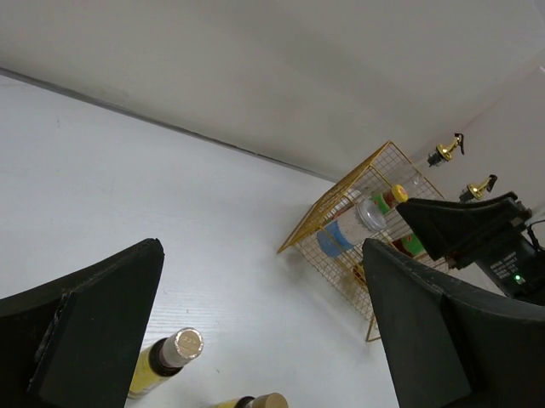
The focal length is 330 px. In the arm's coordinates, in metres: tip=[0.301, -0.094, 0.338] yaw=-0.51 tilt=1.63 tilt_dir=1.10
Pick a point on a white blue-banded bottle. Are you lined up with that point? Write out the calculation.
White blue-banded bottle: pixel (334, 240)
Spot straight below the gripper: (90, 399)
Error right in the image: about 0.280 m
Error up in the image: about 0.260 m
Image right, in the arm's axes = (cos(yaw), sin(yaw)) = (cos(-0.51), sin(-0.51)) = (0.873, -0.488)
Image up, in the arm's axes = (-sin(yaw), cos(yaw)) = (0.488, 0.873)
Move = error right * image right + error up * image up = 0.280 * (0.873, -0.488) + 0.260 * (0.488, 0.873) = (0.371, 0.090) m
New position = tip + move = (0.301, -0.094) + (0.371, 0.090) = (0.672, -0.004) m
Distance to move = sqrt(0.371^2 + 0.090^2) = 0.382 m
Lined up (within 0.02 m)? 0.382 >= 0.02, so no
